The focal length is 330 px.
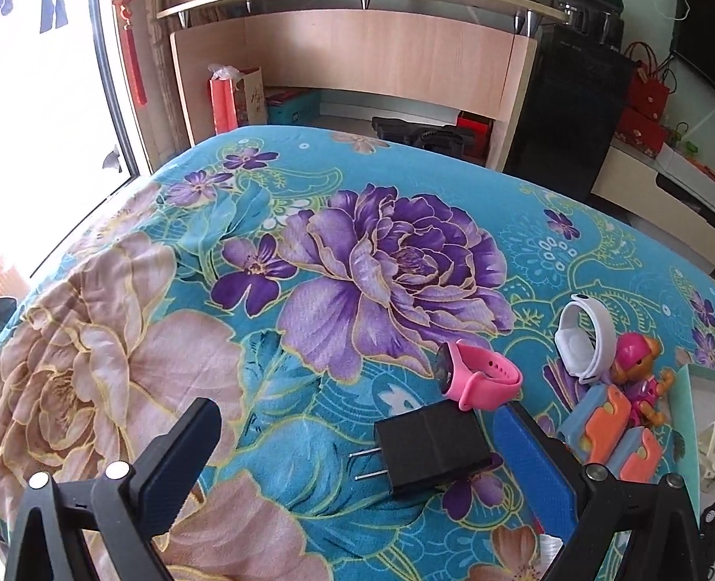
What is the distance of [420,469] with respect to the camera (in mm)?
134

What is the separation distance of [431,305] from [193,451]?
0.614 feet

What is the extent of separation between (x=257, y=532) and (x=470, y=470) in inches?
4.42

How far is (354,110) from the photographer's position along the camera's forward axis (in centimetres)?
152.6

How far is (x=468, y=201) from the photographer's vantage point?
0.32m

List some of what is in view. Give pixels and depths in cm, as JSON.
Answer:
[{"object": "flowered blanket", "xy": [253, 313], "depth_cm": 22.1}, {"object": "pink watch", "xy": [477, 374], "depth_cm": 14.4}, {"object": "white wristband", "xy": [584, 342], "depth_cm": 20.5}, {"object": "black plug adapter", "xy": [431, 454], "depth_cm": 13.8}]

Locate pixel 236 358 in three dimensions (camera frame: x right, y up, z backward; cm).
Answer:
(-7.7, -4.3, -19.5)

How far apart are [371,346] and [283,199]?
17.8 cm

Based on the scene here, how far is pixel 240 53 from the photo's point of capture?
1.19m

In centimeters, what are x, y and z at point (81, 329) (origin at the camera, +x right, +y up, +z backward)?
(-21.7, -2.8, -18.9)

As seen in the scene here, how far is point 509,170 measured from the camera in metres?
1.17

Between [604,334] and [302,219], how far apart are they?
0.842ft

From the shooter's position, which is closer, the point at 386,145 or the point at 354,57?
the point at 386,145

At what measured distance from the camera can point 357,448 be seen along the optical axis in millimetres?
164

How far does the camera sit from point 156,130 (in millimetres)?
1112

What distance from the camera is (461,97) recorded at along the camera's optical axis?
1151mm

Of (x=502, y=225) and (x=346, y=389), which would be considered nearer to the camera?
(x=346, y=389)

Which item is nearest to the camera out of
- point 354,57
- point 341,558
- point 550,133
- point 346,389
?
point 341,558
